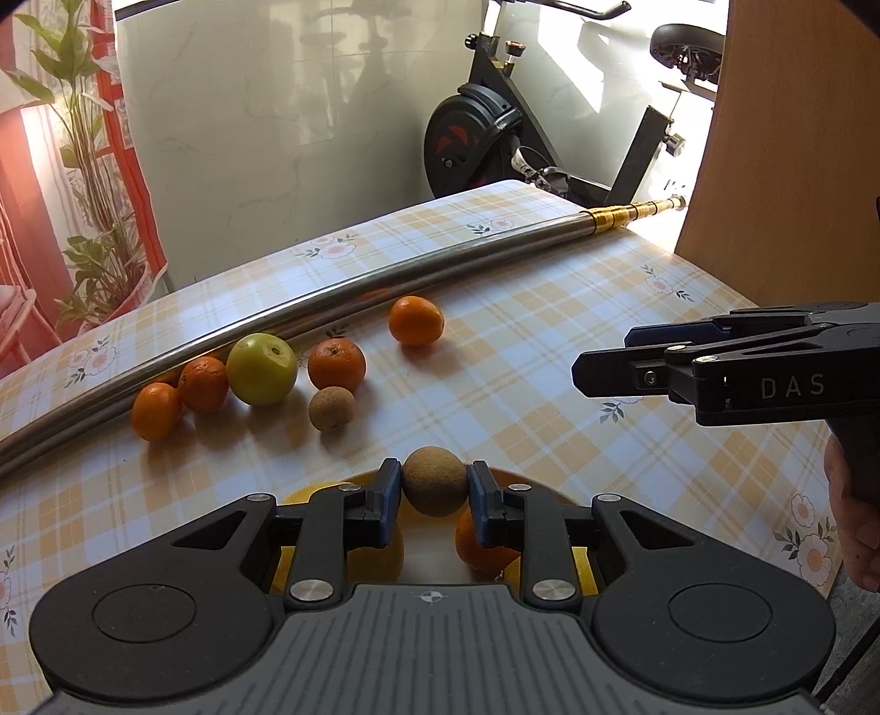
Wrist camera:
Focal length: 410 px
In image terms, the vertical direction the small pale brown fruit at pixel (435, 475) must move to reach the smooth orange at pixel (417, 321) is up.
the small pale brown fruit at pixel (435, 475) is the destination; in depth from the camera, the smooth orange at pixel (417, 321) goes closer
